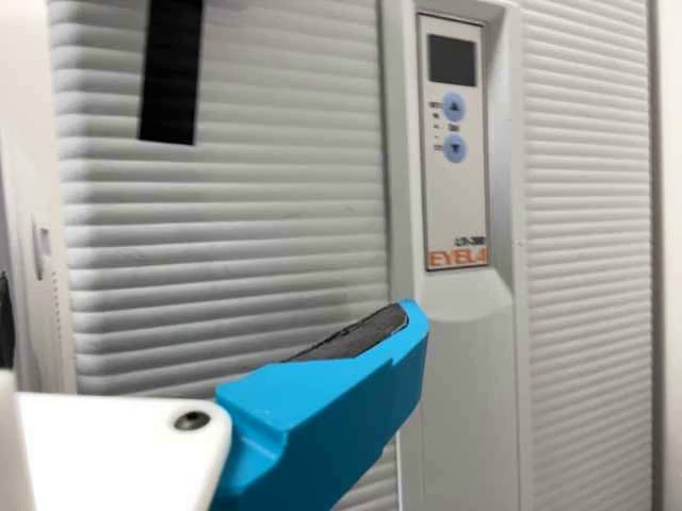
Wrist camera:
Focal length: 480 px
how far away is the spot at column 652, row 170 from the camera in this shot
Report lengths in centimetres. Just the number. -> 22.3
how far away is the spot at column 409, row 495 from the camera in this shot
Report lengths in centimetres. Just the number. -> 19.1
how far away is the black strip near column 172, row 75 from the camera in this shot
Report lengths in centimetres. Just the number. -> 15.1
how far away is the spot at column 417, row 179 from the camera in this shot
Report lengths in centimetres. Just the number. -> 18.5
how far away is the spot at column 426, row 179 from the camera in this shot
Report lengths in centimetres. Just the number. -> 18.8
how far away is the spot at column 491, row 214 from the camera in this shot
Report lengths in centimetres. Just the number. -> 19.7
